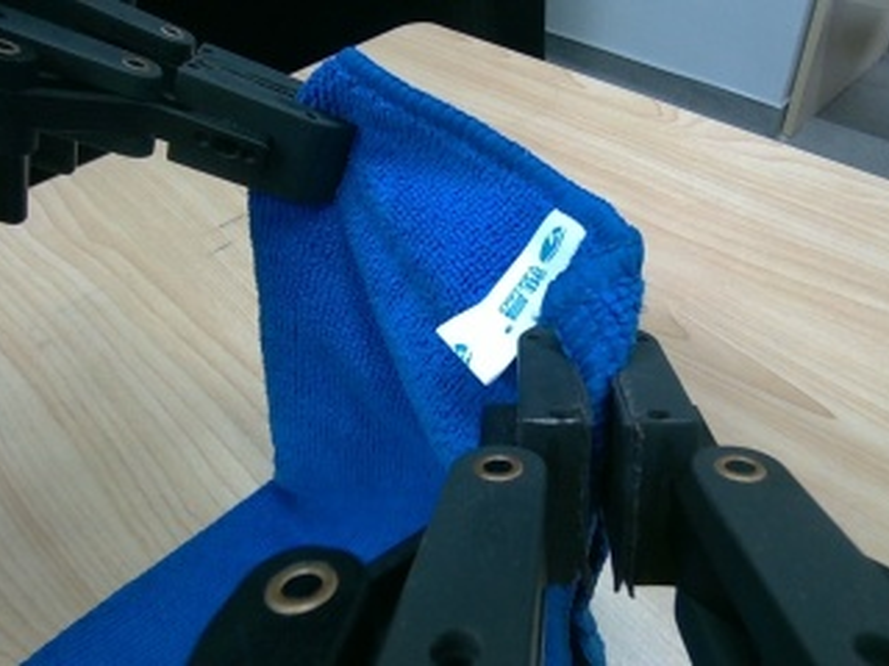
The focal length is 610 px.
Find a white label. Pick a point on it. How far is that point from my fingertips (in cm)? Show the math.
Where the fingertips would meet: at (577, 367), depth ≈ 11.2 cm
White label: at (512, 298), depth ≈ 10.1 cm
Ahead = object depth - fingertip depth = 10.1 - 11.2 = -1.1 cm
Right of the fingertips ≈ -1.2 cm
Down from the fingertips ≈ -1.2 cm
Total distance = sqrt(ahead^2 + right^2 + down^2) = sqrt((-1.1)^2 + (-1.2)^2 + (-1.2)^2) = 2.0 cm
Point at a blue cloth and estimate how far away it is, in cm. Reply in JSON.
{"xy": [387, 320], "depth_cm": 12.9}
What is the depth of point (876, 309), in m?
0.30
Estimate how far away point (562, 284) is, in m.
0.10
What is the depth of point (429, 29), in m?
0.56
